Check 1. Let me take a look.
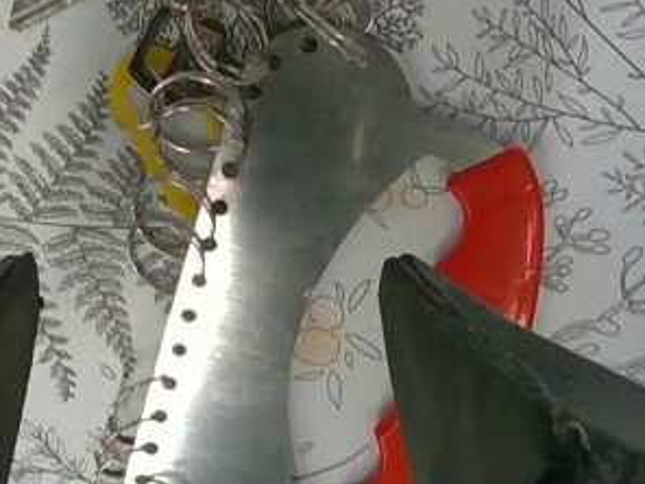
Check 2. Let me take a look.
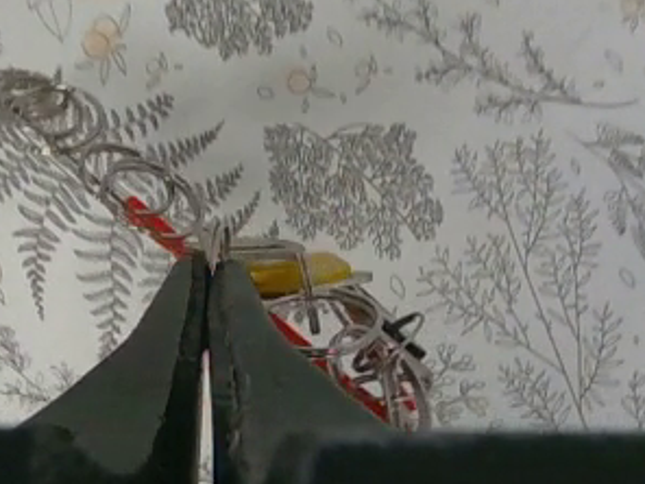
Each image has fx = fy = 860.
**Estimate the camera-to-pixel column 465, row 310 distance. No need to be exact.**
344mm

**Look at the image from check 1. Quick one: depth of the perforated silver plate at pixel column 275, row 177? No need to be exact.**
217mm

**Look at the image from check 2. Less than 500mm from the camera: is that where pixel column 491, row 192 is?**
yes

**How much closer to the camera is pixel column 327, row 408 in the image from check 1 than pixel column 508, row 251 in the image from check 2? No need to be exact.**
108mm

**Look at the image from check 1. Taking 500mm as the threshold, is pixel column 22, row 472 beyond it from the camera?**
no

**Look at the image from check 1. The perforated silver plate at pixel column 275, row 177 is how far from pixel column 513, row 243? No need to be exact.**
61mm

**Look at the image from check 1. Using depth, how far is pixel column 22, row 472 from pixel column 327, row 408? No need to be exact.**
91mm

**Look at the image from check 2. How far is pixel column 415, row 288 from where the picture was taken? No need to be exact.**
341mm

